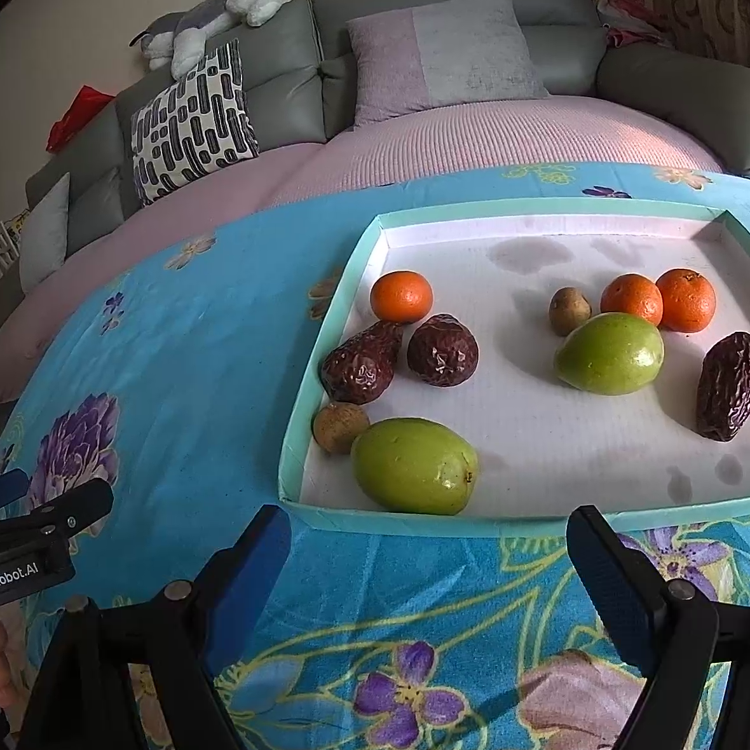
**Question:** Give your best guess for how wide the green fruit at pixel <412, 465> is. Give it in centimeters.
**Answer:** 4.8 cm

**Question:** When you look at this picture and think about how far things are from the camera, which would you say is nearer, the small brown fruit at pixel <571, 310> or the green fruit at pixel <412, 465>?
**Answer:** The green fruit

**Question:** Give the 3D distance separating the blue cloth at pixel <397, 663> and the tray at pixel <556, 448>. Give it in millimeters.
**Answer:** 114 mm

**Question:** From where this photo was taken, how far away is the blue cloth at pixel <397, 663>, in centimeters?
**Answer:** 12.4 cm

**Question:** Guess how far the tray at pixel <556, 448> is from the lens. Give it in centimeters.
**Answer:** 16.9 cm

